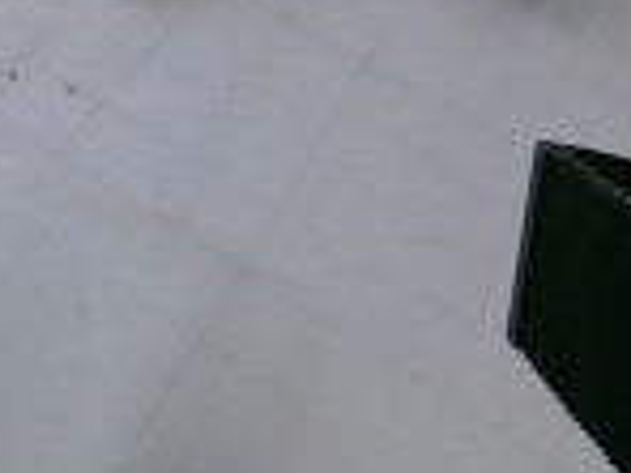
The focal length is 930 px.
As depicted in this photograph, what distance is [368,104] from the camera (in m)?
0.243

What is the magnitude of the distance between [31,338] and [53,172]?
40 millimetres

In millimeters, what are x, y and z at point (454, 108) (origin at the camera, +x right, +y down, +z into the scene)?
(34, -34, 254)

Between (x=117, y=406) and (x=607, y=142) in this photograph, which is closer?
(x=117, y=406)

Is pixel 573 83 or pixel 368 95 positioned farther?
pixel 573 83

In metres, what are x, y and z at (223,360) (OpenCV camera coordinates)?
(-0.019, 0.024, 0.188)

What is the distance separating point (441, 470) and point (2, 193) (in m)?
0.104

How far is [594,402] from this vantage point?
0.330 ft

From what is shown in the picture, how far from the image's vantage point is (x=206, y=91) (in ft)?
0.742

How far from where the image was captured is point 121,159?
0.674ft

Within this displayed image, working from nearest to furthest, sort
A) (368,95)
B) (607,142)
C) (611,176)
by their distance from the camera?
(611,176) → (368,95) → (607,142)

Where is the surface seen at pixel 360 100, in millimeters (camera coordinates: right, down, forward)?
(10, -35, 243)

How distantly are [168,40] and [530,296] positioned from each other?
146mm

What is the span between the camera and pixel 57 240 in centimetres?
18.8

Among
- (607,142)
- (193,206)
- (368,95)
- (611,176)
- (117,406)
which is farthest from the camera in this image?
(607,142)

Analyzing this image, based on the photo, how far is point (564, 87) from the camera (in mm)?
274

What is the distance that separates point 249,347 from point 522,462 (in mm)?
58

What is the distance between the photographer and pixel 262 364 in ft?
0.628

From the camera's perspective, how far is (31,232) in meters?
0.187

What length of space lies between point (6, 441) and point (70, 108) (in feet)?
0.265

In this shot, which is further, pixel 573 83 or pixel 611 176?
pixel 573 83

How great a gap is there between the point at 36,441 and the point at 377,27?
151mm

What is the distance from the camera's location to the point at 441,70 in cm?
26.1
